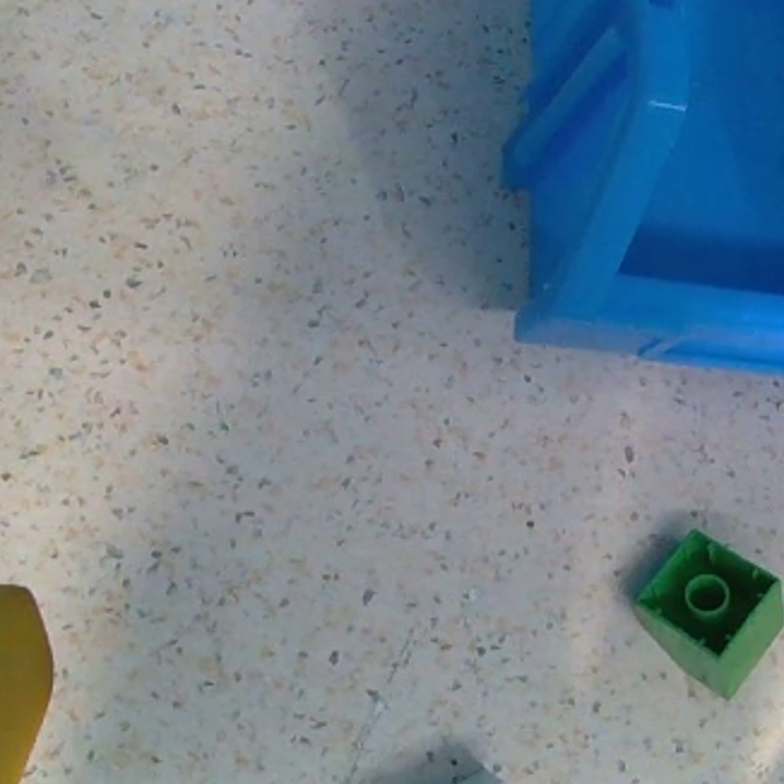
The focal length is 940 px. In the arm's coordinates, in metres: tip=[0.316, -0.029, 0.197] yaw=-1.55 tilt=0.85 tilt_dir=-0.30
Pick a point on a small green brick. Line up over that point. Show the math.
Small green brick: pixel (713, 607)
Where the gripper would land: (289, 619)
Offset right in the picture ≈ 0.125 m
Offset up in the picture ≈ 0.004 m
Picture right, in the arm's axes = (cos(yaw), sin(yaw)) = (cos(-1.55), sin(-1.55)) = (0.021, -1.000)
Picture up, in the arm's axes = (-sin(yaw), cos(yaw)) = (1.000, 0.021)
Move = offset right × picture right + offset up × picture up = 0.125 × (0.021, -1.000) + 0.004 × (1.000, 0.021) = (0.007, -0.125) m
Target = tip + move = (0.316, -0.029) + (0.007, -0.125) = (0.323, -0.154) m
Distance to move = √(0.007² + (-0.125)²) = 0.125 m
Lined up to begin with (within 0.02 m)? 0.125 ≥ 0.02, so no
